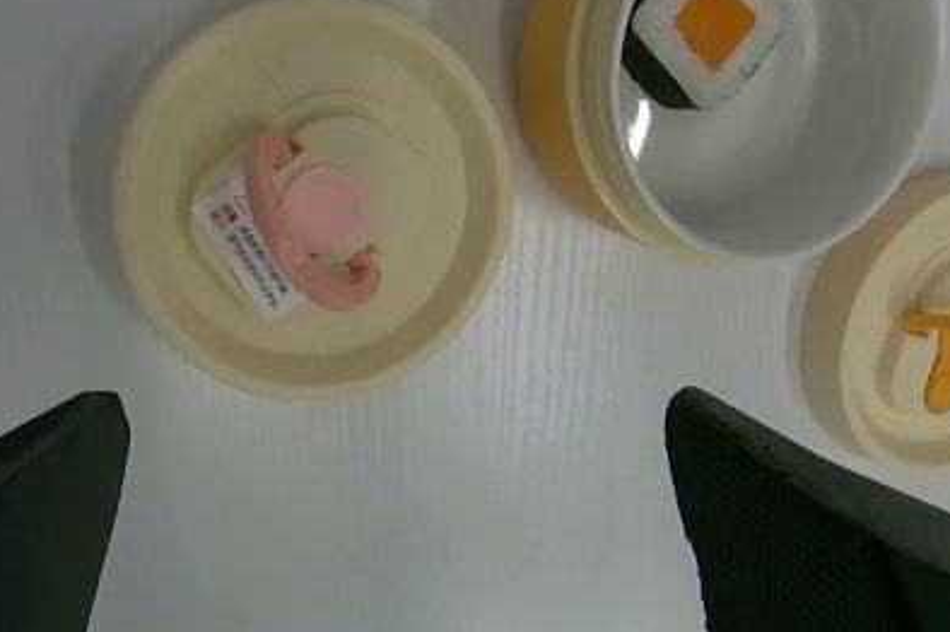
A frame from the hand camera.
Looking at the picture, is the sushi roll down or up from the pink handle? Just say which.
Up

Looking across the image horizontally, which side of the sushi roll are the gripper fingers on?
Left

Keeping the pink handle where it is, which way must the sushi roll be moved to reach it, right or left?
Left

